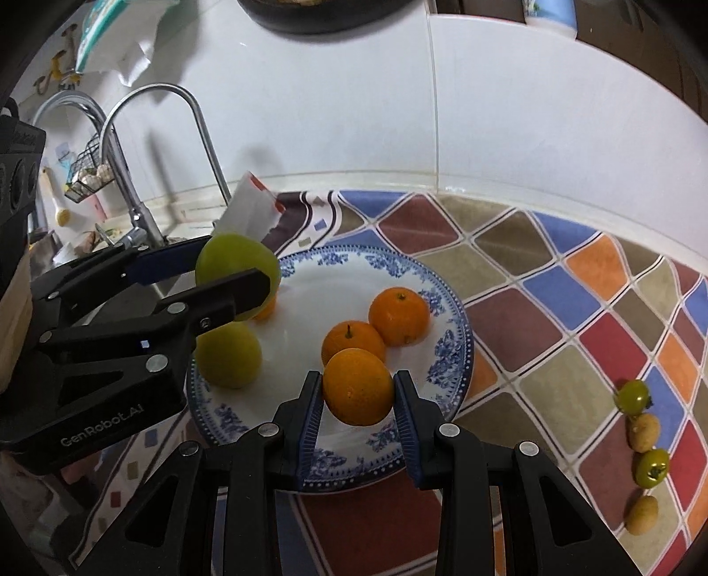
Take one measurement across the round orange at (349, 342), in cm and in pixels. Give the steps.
Real size ≈ 3.7 cm
Endpoints: (322, 344), (382, 340)
Size in pixels = √((382 − 322)² + (344 − 340)²) = 60 px
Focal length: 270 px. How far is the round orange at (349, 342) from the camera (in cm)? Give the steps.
Depth = focal length × real size ÷ size in pixels = 270 × 3.7 ÷ 60 = 16.6 cm
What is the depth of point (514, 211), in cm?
23.2
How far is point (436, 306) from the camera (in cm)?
20.0
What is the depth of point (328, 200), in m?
0.30
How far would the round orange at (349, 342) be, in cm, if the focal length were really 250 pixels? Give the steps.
Depth = focal length × real size ÷ size in pixels = 250 × 3.7 ÷ 60 = 15.4 cm
